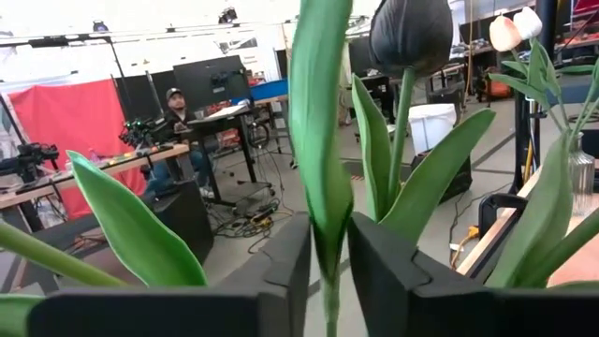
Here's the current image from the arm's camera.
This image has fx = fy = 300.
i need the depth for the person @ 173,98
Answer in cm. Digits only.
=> 288.8
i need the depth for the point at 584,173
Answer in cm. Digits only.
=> 46.0
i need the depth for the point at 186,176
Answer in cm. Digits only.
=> 260.8
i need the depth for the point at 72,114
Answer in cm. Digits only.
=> 387.3
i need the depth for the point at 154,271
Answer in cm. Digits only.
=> 9.2
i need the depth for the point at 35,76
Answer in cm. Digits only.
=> 375.4
